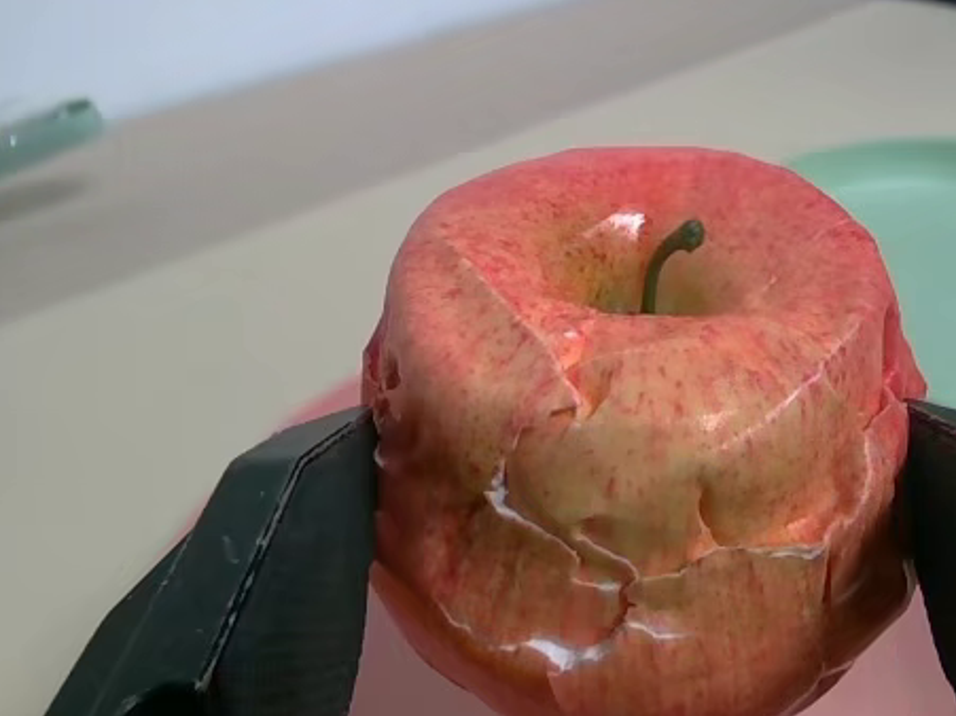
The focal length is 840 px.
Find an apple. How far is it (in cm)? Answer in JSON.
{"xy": [636, 439], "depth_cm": 7.5}
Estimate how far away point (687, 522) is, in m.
0.075
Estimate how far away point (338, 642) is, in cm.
8.1
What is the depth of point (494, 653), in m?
0.081
